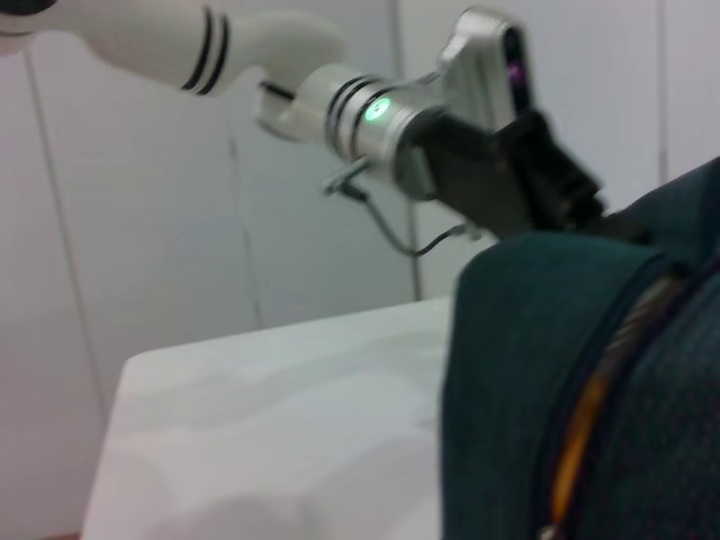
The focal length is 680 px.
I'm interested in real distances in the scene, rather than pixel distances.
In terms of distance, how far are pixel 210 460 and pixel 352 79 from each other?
269 millimetres

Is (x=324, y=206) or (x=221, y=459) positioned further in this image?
(x=324, y=206)

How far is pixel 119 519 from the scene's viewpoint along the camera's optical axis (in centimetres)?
40.8

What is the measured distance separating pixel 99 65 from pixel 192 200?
318mm

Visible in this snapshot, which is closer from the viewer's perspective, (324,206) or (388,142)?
(388,142)

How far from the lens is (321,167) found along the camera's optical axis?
57.75 inches

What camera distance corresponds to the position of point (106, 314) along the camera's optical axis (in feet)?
4.926

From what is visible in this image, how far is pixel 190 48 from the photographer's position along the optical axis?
39.2 centimetres

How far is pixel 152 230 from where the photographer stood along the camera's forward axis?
57.79 inches

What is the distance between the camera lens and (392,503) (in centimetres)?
39.8

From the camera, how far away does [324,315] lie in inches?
61.02

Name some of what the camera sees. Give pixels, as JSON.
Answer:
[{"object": "bag", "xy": [518, 371]}, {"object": "banana", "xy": [585, 417]}]

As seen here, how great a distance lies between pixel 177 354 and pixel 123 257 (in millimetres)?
865

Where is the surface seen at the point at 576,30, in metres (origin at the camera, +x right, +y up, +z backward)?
(0.233, 0.269, -0.767)

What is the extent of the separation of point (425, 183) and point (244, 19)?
0.158 m

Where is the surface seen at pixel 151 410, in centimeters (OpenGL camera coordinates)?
(-17.6, -11.2, -55.6)

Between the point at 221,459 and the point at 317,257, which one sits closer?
the point at 221,459

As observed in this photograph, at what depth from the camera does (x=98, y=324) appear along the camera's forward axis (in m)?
1.505
